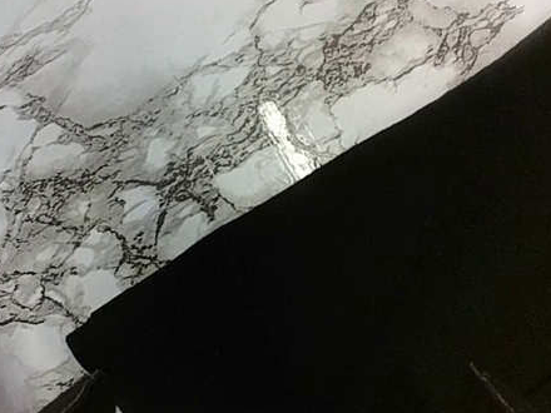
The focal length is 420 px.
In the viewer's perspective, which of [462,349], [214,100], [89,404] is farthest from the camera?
[214,100]

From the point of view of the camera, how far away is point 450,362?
0.531 ft

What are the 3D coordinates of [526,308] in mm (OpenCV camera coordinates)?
(112, 47, 163)

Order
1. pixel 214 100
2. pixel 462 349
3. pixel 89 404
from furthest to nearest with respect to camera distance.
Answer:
pixel 214 100 → pixel 462 349 → pixel 89 404

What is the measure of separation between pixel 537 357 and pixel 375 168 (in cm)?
11.7

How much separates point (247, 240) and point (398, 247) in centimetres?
6.3

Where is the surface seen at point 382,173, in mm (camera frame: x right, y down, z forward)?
(45, -14, 173)

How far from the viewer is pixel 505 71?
0.573 feet

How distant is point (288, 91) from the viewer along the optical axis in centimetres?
18.3

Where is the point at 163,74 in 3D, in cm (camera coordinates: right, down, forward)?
(-5.3, -6.1, 18.6)

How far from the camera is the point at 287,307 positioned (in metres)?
0.169

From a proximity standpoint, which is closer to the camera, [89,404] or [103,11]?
[89,404]

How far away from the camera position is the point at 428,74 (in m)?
0.181

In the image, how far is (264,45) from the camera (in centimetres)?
18.6

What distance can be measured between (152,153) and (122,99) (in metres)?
0.032

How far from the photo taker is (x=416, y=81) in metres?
0.181

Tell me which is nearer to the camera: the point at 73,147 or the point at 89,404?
the point at 89,404

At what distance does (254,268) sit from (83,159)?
3.73 inches

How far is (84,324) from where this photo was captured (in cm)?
17.1

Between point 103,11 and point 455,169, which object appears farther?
point 103,11

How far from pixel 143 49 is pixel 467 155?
0.523 feet

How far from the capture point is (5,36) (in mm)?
195

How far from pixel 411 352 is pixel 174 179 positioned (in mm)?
125
